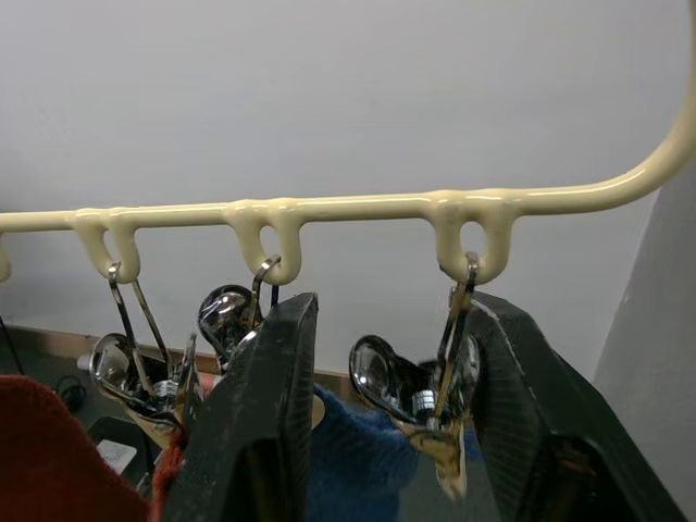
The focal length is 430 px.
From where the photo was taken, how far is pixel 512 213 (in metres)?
0.09

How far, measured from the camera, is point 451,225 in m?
0.09

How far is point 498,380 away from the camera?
7.4 cm

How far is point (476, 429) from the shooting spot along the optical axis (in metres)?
0.08

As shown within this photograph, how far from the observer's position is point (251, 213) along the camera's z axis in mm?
103

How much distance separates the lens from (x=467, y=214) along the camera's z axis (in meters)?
0.09

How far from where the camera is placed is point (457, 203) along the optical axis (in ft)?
0.30
